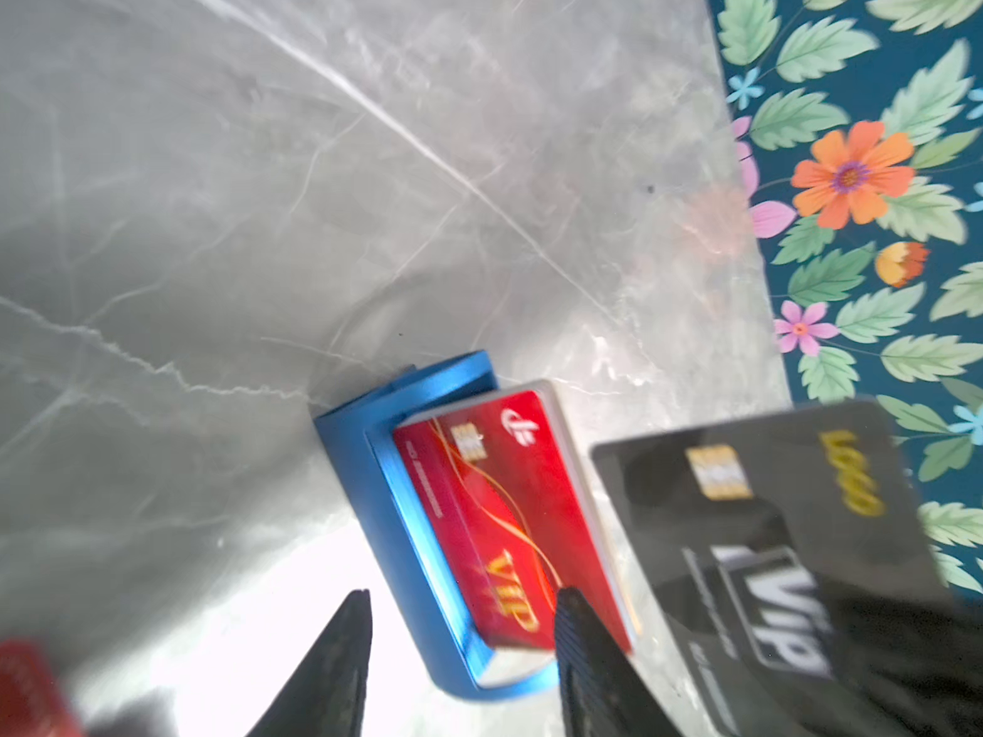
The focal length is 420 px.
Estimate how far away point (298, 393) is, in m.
0.14
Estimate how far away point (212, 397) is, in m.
0.12
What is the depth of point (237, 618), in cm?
12.0
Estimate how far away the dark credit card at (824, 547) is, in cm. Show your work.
Physical span ≈ 5.8 cm
Edges: (664, 613), (916, 510)
Span in the image = sqrt((916 - 664)^2 + (613 - 510)^2) = 272 px
Distance from the camera = focal length * physical span / span in the image = 420 * 5.8 / 272 = 9.0 cm
